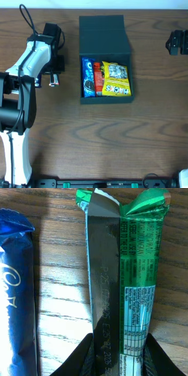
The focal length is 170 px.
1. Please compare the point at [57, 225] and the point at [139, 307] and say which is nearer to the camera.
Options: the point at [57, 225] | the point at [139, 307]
the point at [139, 307]
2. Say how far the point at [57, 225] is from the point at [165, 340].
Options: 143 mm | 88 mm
88 mm
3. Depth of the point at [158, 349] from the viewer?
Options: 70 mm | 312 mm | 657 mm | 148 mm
70 mm
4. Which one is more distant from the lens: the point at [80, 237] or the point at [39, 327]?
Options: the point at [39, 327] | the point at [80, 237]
the point at [39, 327]
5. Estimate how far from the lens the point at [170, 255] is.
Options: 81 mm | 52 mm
81 mm
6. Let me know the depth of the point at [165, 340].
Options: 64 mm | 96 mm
96 mm
